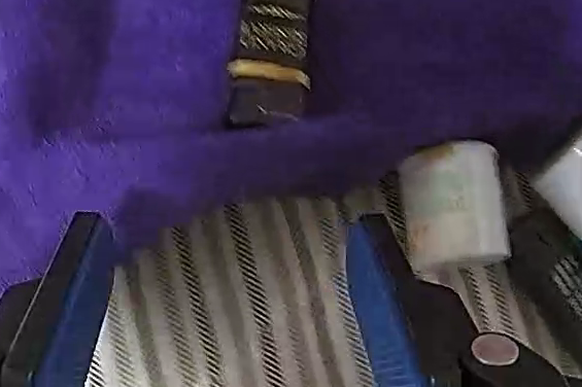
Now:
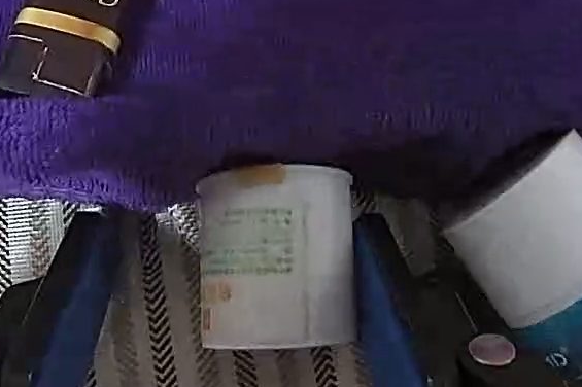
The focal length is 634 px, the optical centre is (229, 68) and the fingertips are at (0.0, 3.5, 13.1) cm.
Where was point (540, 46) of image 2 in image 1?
[569, 54]
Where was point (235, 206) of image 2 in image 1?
[425, 175]
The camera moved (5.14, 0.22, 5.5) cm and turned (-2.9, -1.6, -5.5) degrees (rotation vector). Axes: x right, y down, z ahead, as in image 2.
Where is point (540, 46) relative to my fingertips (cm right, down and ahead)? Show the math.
Match in image 1: (569, 54)
Lens distortion: too large to triangulate
Depth by eye ≈ 15.3 cm
Right of the camera ≈ 8.2 cm
Down from the camera ≈ -0.6 cm
Offset = (right, down, depth) - fingertips = (8.2, -0.6, 15.3) - (0.0, 3.5, 13.1) = (8.2, -4.1, 2.2) cm
Would the fingertips close on that exact spot? no
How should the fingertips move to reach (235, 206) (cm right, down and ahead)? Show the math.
Match in image 1: (425, 175)
Lens distortion: small
Corrected for the turn = (425, 175) rotated by (2.9, 1.6, 5.5) degrees = (433, 162)
Shift in x = 433 - 235 = 198 px
Pixels from centre = 433 - 229 = 204 px
Depth = (focal length × move right - pixels from centre × move ahead) / shift = (634 × 5.14 - 204 × 5.5) / 198 = (3258.76 - 1122) / 198 = 2136.76 / 198 = 10.8 cm
Right of the camera = (x - centre x) × depth / focal length = (235 - 229) × 10.8 / 634 = 0.1 cm
Down from the camera = (y - centre y) × depth / focal length = (206 - 68) × 10.8 / 634 = 2.4 cm
Offset = (right, down, depth) - fingertips = (0.1, 2.4, 10.8) - (0.0, 3.5, 13.1) = (0.1, -1.1, -2.3) cm
Would the fingertips close on that exact spot? maybe
